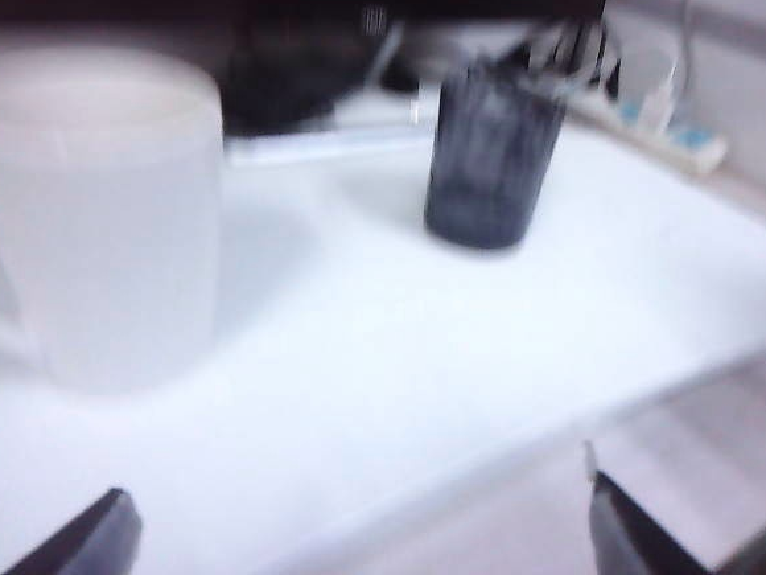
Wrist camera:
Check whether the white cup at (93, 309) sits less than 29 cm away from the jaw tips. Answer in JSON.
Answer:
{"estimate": true}
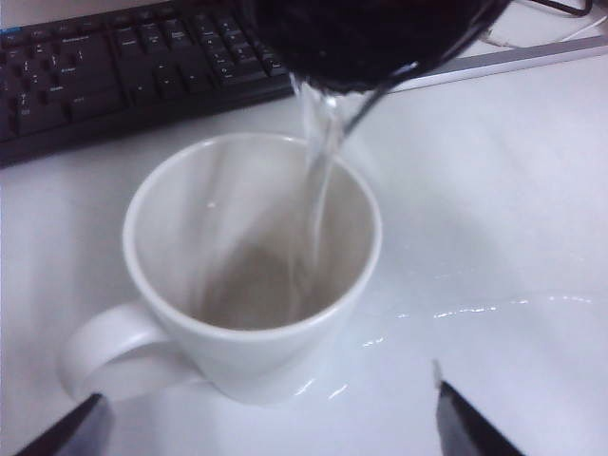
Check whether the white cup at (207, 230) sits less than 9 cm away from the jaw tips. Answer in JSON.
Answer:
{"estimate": false}
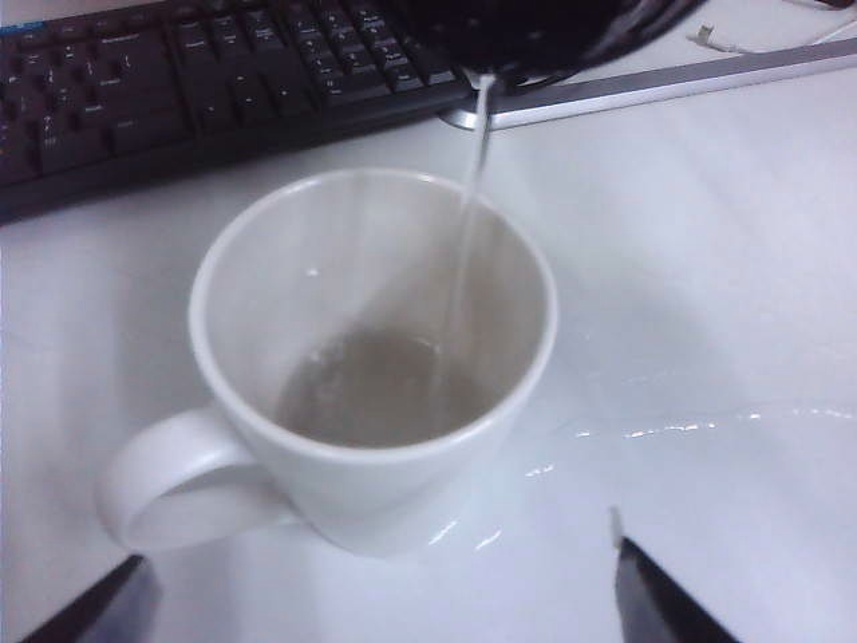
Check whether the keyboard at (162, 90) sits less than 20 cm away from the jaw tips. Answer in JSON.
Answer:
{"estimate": false}
